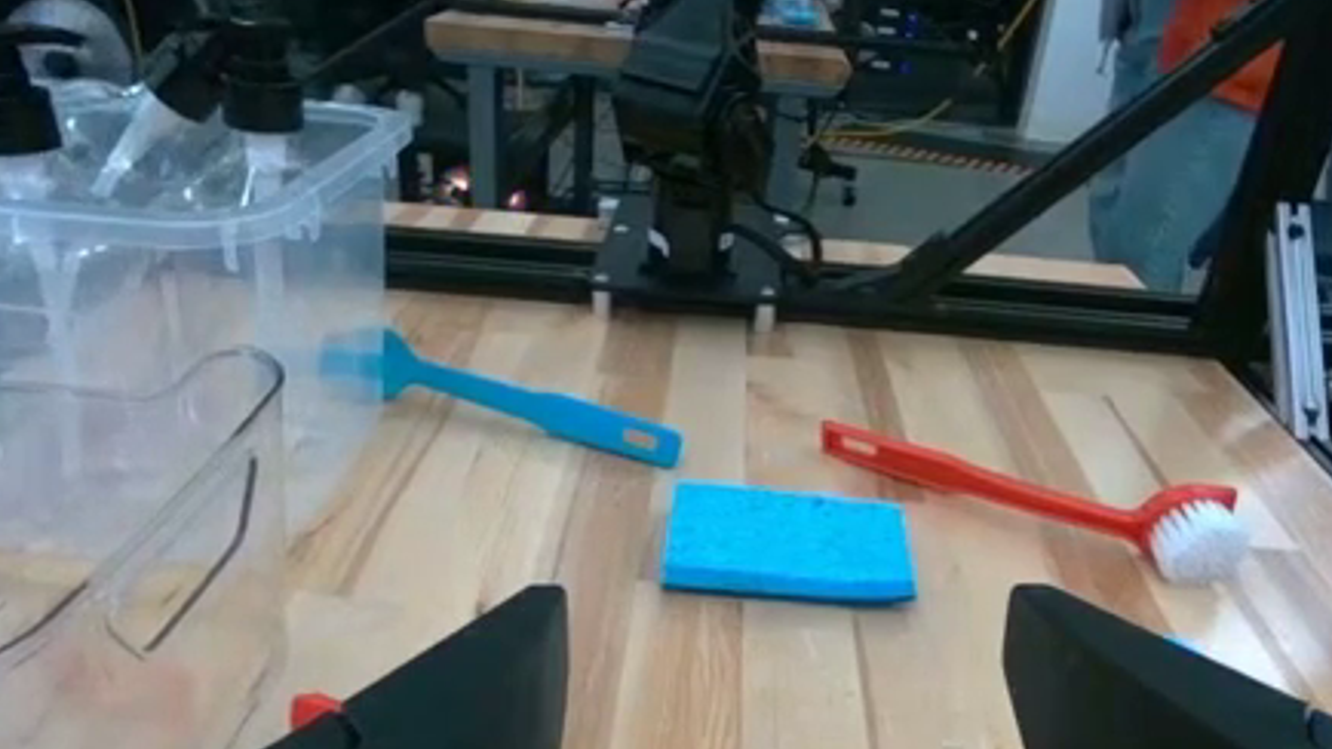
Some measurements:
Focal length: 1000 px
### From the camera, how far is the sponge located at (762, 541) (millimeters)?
410 millimeters

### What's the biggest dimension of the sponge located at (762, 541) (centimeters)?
10.0 centimeters

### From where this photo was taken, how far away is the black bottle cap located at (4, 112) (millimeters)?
304 millimeters

